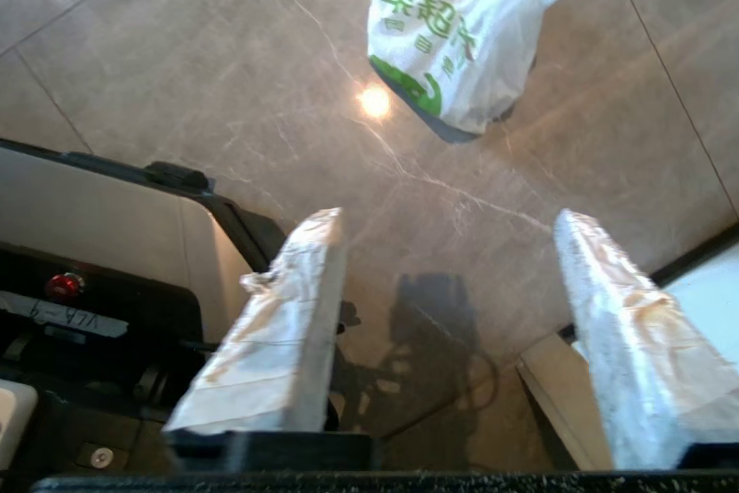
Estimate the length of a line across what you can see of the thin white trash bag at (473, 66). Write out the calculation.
Physical size ≈ 21.8 cm
Edge pixels: (376, 66), (530, 66)
Size in the image = 530 - 376 = 154 px
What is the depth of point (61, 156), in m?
0.435
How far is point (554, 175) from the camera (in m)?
0.720
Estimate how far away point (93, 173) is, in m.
0.429
